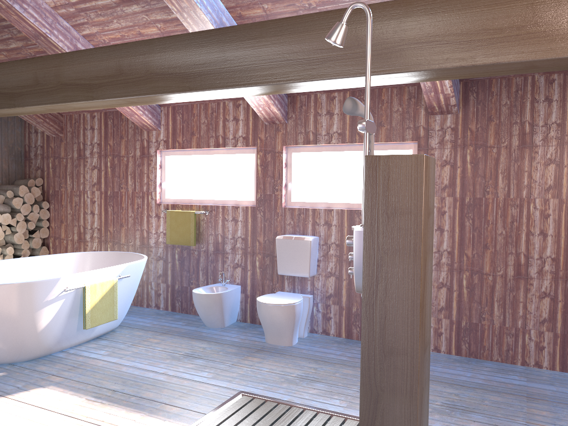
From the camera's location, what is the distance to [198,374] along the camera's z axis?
3.51 m

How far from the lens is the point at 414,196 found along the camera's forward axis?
2053 mm

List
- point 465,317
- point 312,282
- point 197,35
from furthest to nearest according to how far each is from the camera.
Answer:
point 312,282 → point 465,317 → point 197,35

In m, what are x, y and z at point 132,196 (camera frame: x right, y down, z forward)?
(-1.70, -0.18, 5.54)

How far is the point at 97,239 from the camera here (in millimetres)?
5813

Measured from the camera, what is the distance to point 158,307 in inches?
213

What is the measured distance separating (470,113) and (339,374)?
2.25 metres

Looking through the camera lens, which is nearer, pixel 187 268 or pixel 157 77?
pixel 157 77

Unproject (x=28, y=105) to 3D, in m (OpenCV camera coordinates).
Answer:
(-2.12, -0.89, 4.06)

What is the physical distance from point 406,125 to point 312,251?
136cm

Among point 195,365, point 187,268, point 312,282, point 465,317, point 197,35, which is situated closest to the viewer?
point 197,35

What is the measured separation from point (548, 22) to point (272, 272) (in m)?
3.12

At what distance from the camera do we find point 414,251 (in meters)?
2.06

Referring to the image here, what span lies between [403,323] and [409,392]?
29 centimetres

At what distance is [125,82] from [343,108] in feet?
6.42

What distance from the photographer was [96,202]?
581 centimetres

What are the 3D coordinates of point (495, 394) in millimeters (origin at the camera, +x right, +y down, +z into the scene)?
(1396, 1195, 3246)

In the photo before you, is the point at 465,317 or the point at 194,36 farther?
the point at 465,317

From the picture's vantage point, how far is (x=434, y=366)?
12.3 feet

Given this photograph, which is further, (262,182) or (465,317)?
(262,182)

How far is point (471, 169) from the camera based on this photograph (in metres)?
3.90

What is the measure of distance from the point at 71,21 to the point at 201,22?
55.9 inches

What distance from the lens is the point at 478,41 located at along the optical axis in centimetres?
254
